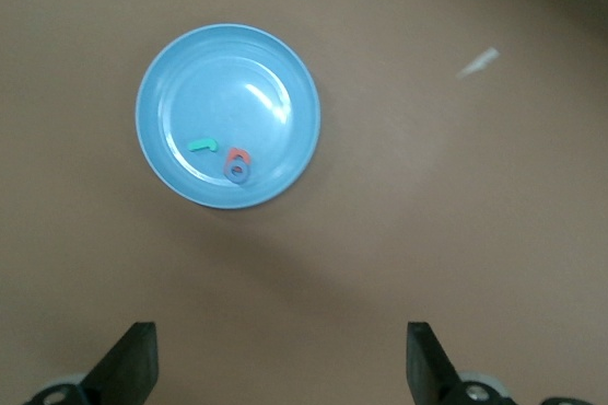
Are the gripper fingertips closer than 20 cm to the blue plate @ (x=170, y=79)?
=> No.
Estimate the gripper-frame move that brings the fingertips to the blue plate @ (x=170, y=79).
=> Left by 14.6 cm / up by 13.6 cm / forward by 32.0 cm.
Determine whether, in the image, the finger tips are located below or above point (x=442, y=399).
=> Above.
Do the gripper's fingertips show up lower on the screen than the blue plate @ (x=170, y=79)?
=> Yes.
